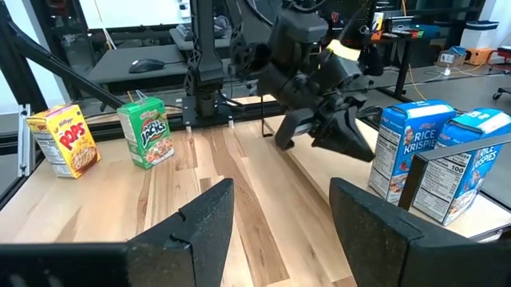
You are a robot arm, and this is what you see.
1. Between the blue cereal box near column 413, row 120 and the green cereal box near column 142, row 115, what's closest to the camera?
Measured from the camera, the closer of the blue cereal box near column 413, row 120 and the green cereal box near column 142, row 115 is the blue cereal box.
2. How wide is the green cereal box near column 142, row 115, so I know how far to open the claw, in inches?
Width-wise, the green cereal box near column 142, row 115 comes in at 3.0 inches.
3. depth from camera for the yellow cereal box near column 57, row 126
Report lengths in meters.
The camera is separated from the yellow cereal box near column 57, row 126 by 0.446 meters.
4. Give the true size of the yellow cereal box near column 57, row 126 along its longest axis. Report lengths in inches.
Along its longest axis, the yellow cereal box near column 57, row 126 measures 5.0 inches.
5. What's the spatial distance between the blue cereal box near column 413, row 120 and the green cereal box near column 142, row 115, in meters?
The estimated distance from the green cereal box near column 142, row 115 to the blue cereal box near column 413, row 120 is 0.416 meters.
